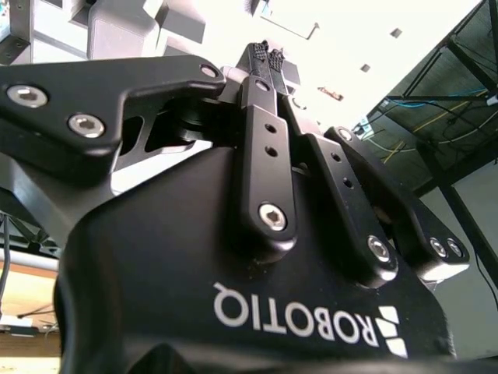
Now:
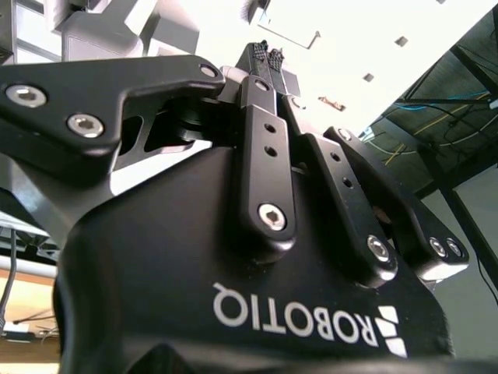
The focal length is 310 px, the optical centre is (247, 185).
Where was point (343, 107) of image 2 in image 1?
[341, 96]
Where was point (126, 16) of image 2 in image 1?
[143, 3]
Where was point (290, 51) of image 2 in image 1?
[290, 42]
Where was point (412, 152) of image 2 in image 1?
[411, 149]
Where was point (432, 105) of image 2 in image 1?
[431, 102]
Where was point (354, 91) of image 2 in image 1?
[352, 81]
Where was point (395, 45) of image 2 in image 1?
[390, 37]
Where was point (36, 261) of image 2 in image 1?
[37, 255]
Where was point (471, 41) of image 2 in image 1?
[470, 40]
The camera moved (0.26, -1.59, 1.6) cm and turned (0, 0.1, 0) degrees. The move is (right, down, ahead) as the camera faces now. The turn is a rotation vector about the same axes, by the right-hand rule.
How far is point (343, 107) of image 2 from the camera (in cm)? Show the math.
Same point in image 1: (341, 96)
Lens distortion: small
With the camera's turn undone = (341, 96) rotated by (0, -0.1, 0) degrees = (340, 96)
Shift in y = 96 - 107 = -11 px
Pixels from centre = 96 - 185 = -89 px
Depth = (focal length × move down - pixels from centre × move ahead) / shift = (310 × (-1.59) - (-89) × 1.6) / (-11) = (-492.9 - (-142.4)) / (-11) = -350.5 / (-11) = 31.9 cm
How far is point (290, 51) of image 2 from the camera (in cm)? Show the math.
Same point in image 1: (290, 42)
Lens distortion: small
With the camera's turn undone = (290, 42) rotated by (0, -0.1, 0) degrees = (289, 42)
Shift in y = 42 - 51 = -9 px, too small to triangulate
Depth ≈ 27.6 cm
